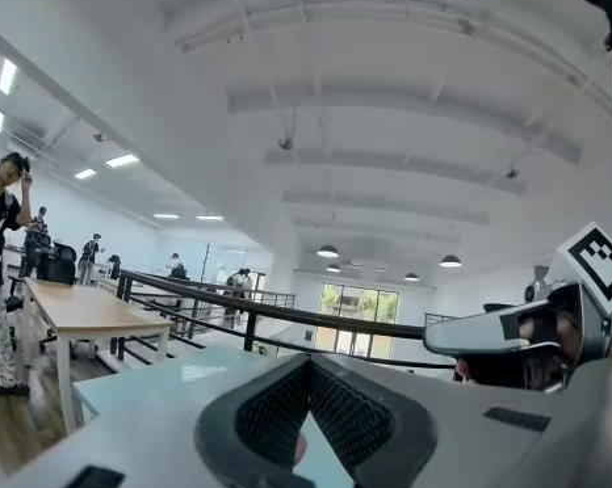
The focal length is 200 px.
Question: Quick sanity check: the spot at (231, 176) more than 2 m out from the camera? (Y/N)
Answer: Y

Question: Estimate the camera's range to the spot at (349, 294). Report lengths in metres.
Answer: 6.596 m

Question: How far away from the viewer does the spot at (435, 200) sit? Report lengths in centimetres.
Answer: 434.2 cm

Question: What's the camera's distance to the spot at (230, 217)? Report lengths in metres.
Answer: 3.429 m

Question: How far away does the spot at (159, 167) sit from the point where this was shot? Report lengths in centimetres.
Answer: 190.6 cm

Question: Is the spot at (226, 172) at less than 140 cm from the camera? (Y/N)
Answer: N

